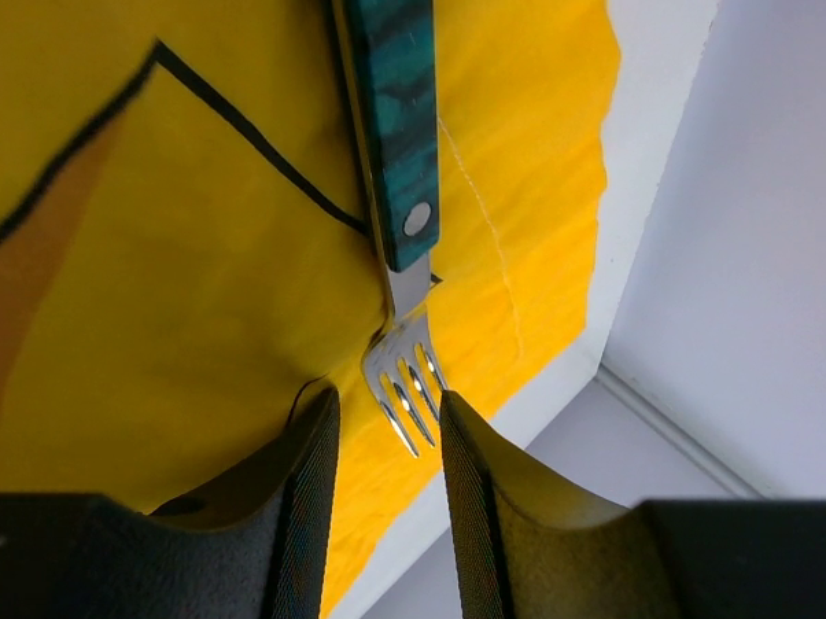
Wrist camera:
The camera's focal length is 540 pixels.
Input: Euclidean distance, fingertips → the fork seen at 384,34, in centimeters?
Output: Something like 9.8 centimeters.
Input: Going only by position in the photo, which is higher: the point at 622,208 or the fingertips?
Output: The point at 622,208 is higher in the photo.
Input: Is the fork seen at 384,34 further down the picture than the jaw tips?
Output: No.
